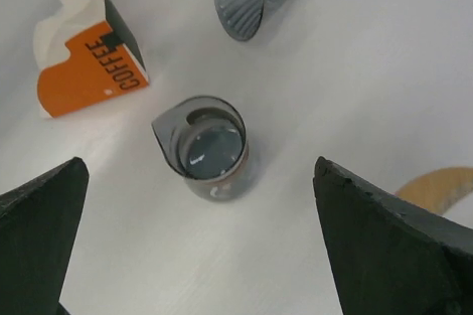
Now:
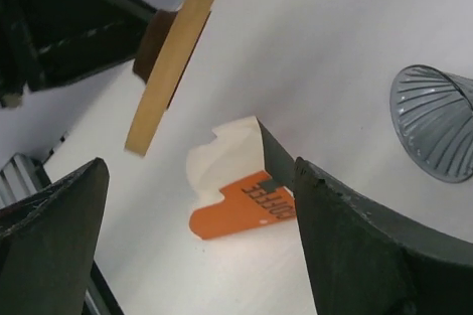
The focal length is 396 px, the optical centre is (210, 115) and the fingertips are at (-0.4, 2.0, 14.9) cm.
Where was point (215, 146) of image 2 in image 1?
[61, 15]
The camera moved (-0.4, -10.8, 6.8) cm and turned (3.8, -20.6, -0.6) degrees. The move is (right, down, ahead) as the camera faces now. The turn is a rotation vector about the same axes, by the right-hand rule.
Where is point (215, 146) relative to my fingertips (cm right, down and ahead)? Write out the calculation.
Match in image 1: (61, 15)
Lens distortion: small
Without the rotation = (61, 15) rotated by (-3.8, 20.6, 0.6) degrees = (212, 47)
Disparity in y = 47 − 146 = -99 px
Pixels from centre = 47 − 115 = -68 px
Depth = (focal length × move down − pixels from centre × move ahead) ÷ disparity = (396 × (-10.8) − (-68) × 6.8) ÷ (-99) = (-4276.8 − (-462.4)) ÷ (-99) = -3814.4 ÷ (-99) = 38.5 cm
Right of the camera = (x − centre x) × depth ÷ focal length = (215 − 210) × 38.5 ÷ 396 = 0.5 cm
Down from the camera = (y − centre y) × depth ÷ focal length = (146 − 115) × 38.5 ÷ 396 = 3.0 cm
From the fingertips = (right, down, depth) − fingertips = (0.5, 3.0, 38.5) − (-0.4, 2.0, 14.9) = (0.9, 1.0, 23.6) cm
Between the fingers? no
